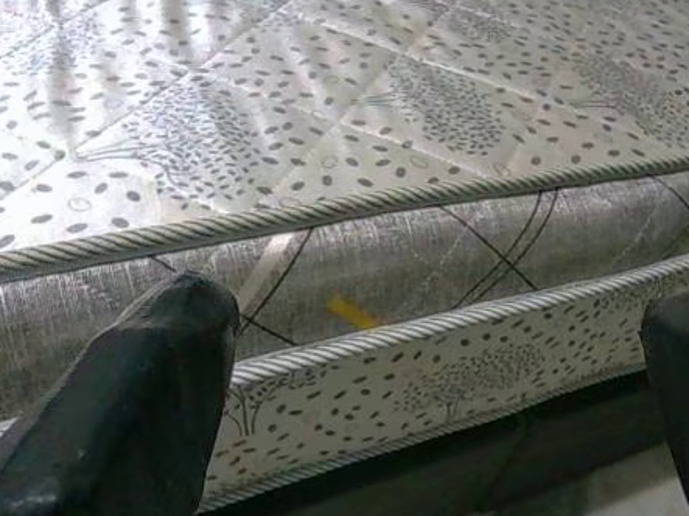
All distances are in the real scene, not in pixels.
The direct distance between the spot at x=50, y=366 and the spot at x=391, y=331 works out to 6.5 inches.
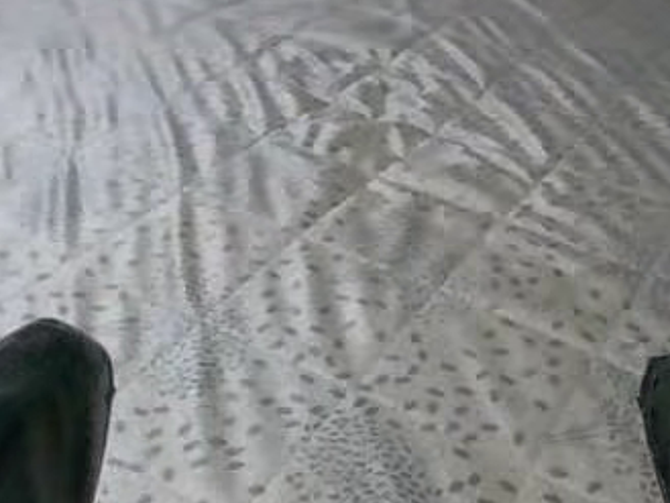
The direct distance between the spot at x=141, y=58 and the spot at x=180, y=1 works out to 5.6 inches.
